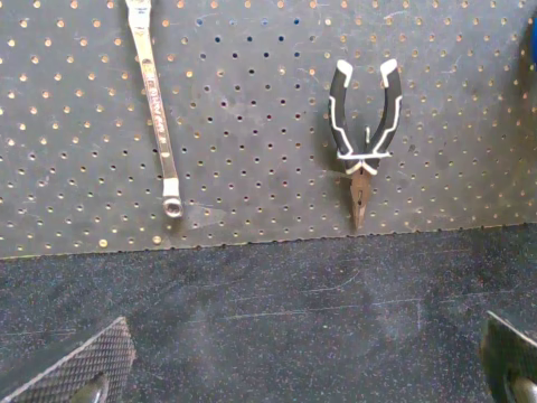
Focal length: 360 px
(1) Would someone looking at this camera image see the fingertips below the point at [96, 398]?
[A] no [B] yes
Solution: A
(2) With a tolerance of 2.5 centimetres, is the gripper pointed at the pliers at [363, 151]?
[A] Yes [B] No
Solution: B
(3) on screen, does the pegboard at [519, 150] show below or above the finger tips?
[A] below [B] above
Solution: B
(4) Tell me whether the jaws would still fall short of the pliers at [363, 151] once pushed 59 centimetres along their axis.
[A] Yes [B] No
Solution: B
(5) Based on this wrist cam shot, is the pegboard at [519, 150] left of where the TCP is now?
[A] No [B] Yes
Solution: A
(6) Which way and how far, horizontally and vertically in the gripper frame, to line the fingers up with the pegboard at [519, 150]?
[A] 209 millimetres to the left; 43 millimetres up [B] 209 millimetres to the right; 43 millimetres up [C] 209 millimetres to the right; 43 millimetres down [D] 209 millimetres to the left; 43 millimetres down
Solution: C
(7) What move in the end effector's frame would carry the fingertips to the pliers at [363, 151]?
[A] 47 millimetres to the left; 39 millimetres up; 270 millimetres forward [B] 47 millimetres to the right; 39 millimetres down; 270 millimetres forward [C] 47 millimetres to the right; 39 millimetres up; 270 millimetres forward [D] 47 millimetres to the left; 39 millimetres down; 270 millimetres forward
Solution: B
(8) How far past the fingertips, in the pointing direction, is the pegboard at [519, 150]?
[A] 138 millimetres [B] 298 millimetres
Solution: B
